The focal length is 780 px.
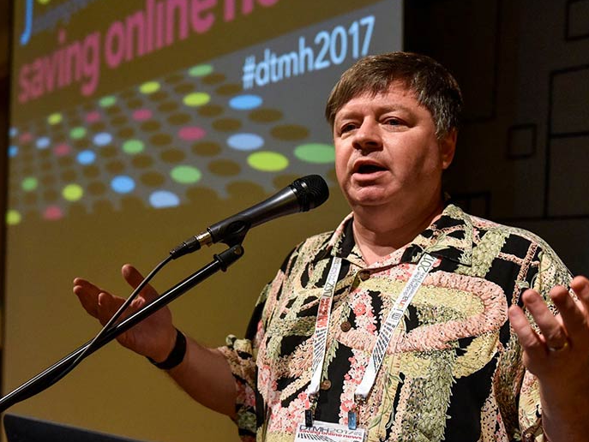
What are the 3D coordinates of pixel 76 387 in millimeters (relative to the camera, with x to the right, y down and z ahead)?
(-888, 681, 3181)

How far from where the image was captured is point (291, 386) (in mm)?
1461

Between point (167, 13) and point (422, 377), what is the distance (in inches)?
79.6

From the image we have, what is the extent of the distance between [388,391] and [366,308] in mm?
158

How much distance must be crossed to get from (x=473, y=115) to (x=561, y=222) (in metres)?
0.55

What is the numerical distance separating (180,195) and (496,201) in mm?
1173

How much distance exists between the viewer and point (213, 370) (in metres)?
1.60

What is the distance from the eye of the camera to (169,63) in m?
2.86

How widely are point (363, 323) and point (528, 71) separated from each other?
5.76 feet

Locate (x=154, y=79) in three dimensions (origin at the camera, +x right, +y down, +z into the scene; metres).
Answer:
(-0.52, -0.53, 2.93)

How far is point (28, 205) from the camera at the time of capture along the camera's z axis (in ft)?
12.2

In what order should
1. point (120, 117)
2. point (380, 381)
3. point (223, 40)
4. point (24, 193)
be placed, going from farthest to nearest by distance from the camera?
point (24, 193) → point (120, 117) → point (223, 40) → point (380, 381)

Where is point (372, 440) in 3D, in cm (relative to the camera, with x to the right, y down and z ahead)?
(13, 37, 131)

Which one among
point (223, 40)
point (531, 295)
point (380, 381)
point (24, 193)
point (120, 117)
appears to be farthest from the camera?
point (24, 193)

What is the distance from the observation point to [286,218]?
230 cm

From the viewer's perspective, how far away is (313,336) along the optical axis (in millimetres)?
1466

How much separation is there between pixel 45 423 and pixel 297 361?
52cm

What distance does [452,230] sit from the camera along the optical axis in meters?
1.41

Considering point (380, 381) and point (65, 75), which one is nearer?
point (380, 381)

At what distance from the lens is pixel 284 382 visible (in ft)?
4.86

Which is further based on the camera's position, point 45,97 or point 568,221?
point 45,97

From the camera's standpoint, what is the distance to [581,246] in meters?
2.63

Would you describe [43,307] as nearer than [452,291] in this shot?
No
